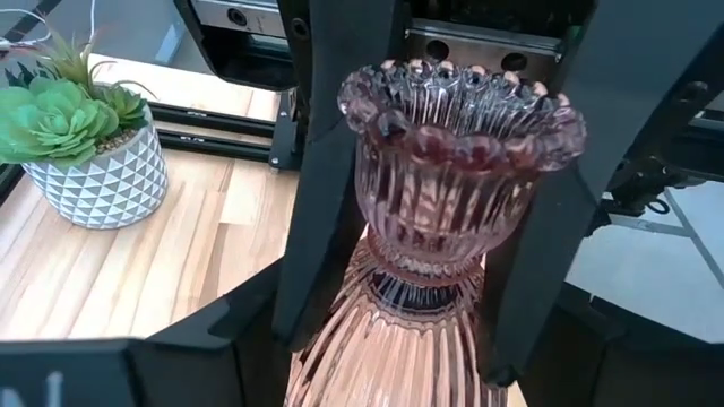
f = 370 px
1. need to line up on the plant at <57, 122>, how much each way
left 30.2cm, up 1.3cm
2. Robot self-check: advance 70cm in gripper direction; still short of the white patterned pot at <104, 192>? Return a boolean.
false
3. Along the gripper's pointing direction, how far is the fingertip plane from the plant at <57, 122>?
around 25.1cm
4. Is the target, the white patterned pot, left or right of where the fingers are?
left
